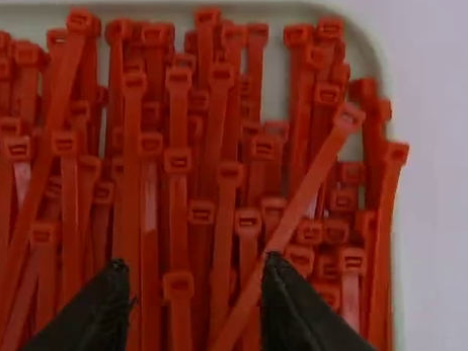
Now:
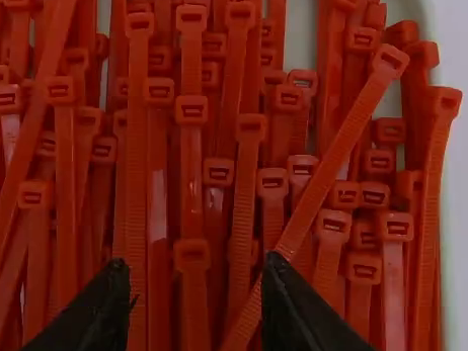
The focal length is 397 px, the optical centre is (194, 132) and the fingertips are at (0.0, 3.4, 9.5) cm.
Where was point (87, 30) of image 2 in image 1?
[88, 84]
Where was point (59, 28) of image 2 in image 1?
[64, 87]
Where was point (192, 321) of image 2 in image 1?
[179, 342]
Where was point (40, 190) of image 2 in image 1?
[48, 230]
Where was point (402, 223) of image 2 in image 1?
[358, 257]
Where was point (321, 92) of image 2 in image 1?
[292, 138]
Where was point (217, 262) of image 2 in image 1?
[200, 291]
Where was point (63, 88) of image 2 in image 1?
[68, 142]
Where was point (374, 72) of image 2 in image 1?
[335, 126]
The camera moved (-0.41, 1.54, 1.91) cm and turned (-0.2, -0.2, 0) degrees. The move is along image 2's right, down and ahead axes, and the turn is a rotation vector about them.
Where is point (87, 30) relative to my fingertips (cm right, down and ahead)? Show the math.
In image 1: (88, 84)
Lens distortion: small
Without the rotation = (88, 84) rotated by (0.2, 0.2, 0) degrees = (89, 83)
Parallax in y = 83 - 30 = 53 px
Pixels from centre = 83 - 132 = -49 px
Depth = (focal length * move down - pixels from centre * move ahead) / parallax = (397 * 1.54 - (-49) * 1.91) / 53 = (611.38 - (-93.59)) / 53 = 704.97 / 53 = 13.3 cm
Right of the camera = (x - centre x) * depth / focal length = (87 - 194) * 13.3 / 397 = -3.6 cm
Down from the camera = (y - centre y) * depth / focal length = (30 - 132) * 13.3 / 397 = -3.4 cm
From the fingertips = (right, down, depth) - fingertips = (-3.6, -3.4, 13.3) - (0.0, 3.4, 9.5) = (-3.6, -6.8, 3.8) cm
Would the fingertips close on that exact spot? no
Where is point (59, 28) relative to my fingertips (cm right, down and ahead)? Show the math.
In image 1: (64, 87)
Lens distortion: small
Without the rotation = (64, 87) rotated by (0.2, 0.2, 0) degrees = (65, 86)
Parallax in y = 86 - 28 = 58 px
Pixels from centre = 86 - 132 = -46 px
Depth = (focal length * move down - pixels from centre * move ahead) / parallax = (397 * 1.54 - (-46) * 1.91) / 58 = (611.38 - (-87.86)) / 58 = 699.24 / 58 = 12.1 cm
Right of the camera = (x - centre x) * depth / focal length = (59 - 194) * 12.1 / 397 = -4.1 cm
Down from the camera = (y - centre y) * depth / focal length = (28 - 132) * 12.1 / 397 = -3.2 cm
From the fingertips = (right, down, depth) - fingertips = (-4.1, -3.2, 12.1) - (0.0, 3.4, 9.5) = (-4.1, -6.6, 2.6) cm
Would the fingertips close on that exact spot? no
